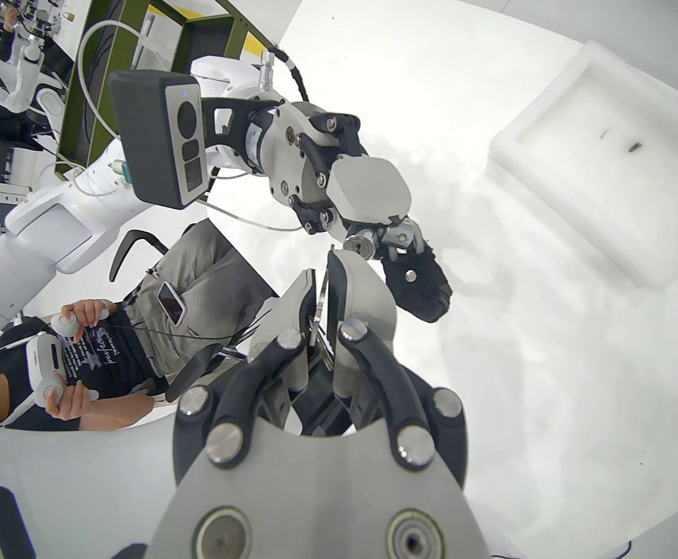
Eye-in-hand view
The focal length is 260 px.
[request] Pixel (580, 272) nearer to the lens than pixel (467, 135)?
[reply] Yep
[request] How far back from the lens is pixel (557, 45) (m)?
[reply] 0.294 meters
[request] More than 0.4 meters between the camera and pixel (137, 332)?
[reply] Yep
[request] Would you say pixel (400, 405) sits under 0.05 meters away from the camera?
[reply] Nope
